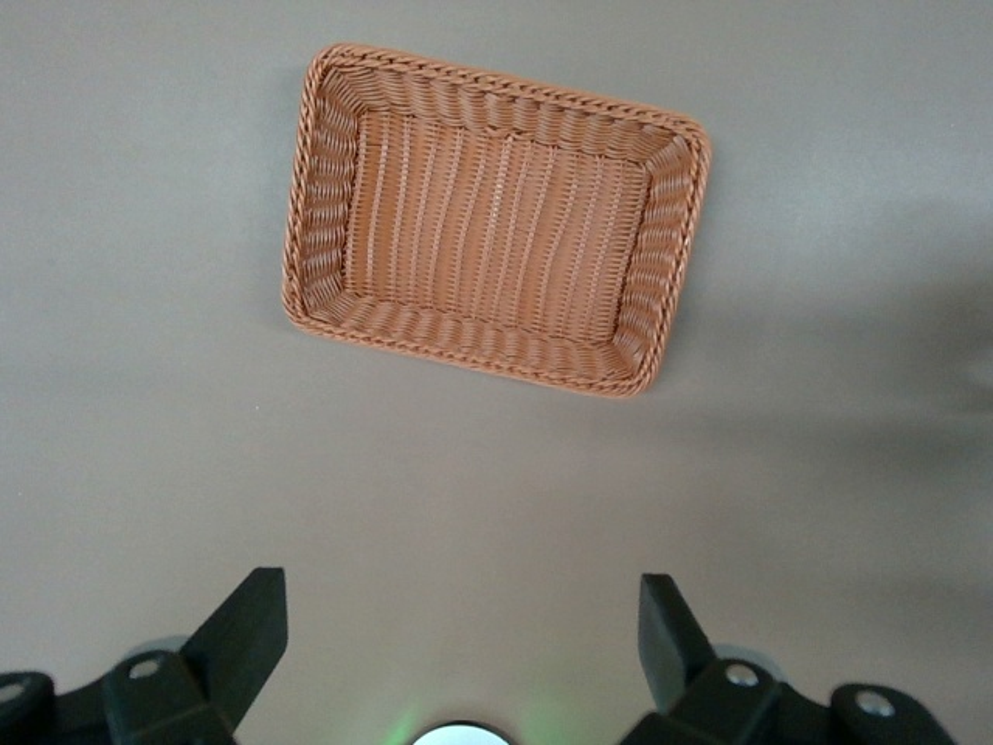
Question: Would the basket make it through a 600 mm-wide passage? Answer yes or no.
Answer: yes

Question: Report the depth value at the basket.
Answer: 572 mm

